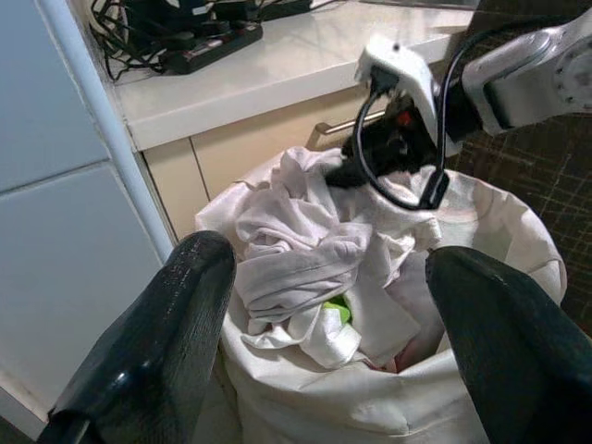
Operator: Between the clothes @ (296, 260) and the point at (495, 307), what's the distance in inches?
Robot: 9.5 inches.
Operator: How far into the scene is the clothes @ (296, 260), counting from the camera in inches?
Robot: 12.2 inches.
Operator: Farther one, the point at (520, 231) or the point at (445, 46)?
Robot: The point at (445, 46).
Operator: Length of the straight line joining the point at (234, 27) and the point at (200, 74) in inches?
Robot: 8.1 inches.
Operator: How far is the point at (200, 74) from me, looking through this camera in inches?
Robot: 22.2 inches.
Operator: The point at (358, 400) from the point at (520, 231), distance in inches?
Robot: 8.3 inches.
